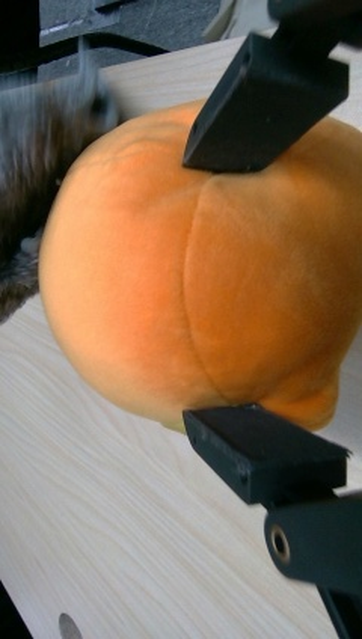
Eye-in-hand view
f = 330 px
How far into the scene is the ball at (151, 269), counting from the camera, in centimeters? Roughly 8.5 centimetres from the viewpoint.
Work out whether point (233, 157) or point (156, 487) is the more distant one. Point (156, 487) is farther.
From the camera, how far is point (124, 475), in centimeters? Point (124, 475) sits about 25.4 centimetres away.
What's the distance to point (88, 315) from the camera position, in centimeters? 9.2 centimetres, roughly.
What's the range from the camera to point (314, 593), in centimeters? The depth is 16.7 centimetres.
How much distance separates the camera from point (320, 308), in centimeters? Its depth is about 8.8 centimetres.
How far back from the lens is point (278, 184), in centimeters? Point (278, 184) sits about 8.7 centimetres away.
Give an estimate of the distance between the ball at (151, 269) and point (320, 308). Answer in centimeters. roughly 4.6 centimetres
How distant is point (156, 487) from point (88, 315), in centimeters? About 18.7 centimetres, straight-line.
